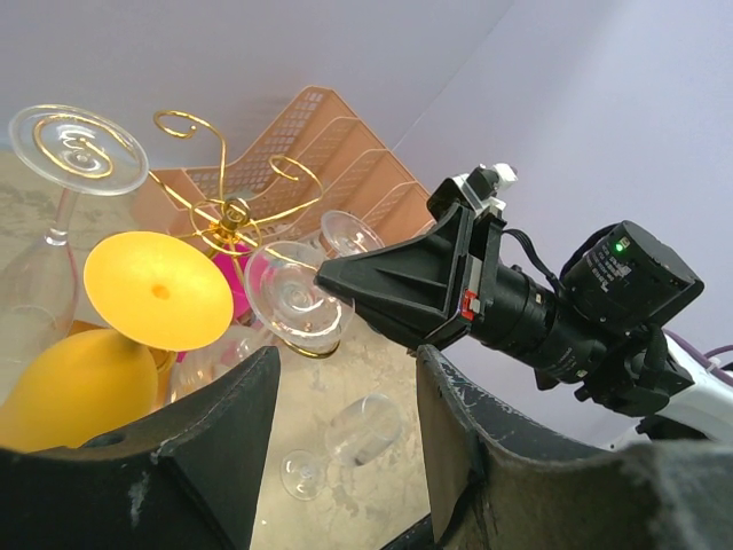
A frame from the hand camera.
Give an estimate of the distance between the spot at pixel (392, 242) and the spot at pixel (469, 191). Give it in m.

roughly 0.496 m

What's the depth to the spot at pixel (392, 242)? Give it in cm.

Approximately 84.7 cm.

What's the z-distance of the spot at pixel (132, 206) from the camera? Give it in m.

Maybe 0.714 m.

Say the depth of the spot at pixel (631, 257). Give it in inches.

Looks like 10.6 in.

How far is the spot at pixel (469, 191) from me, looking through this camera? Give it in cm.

Maybe 35.3 cm.

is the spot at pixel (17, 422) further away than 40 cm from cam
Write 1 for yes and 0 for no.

0

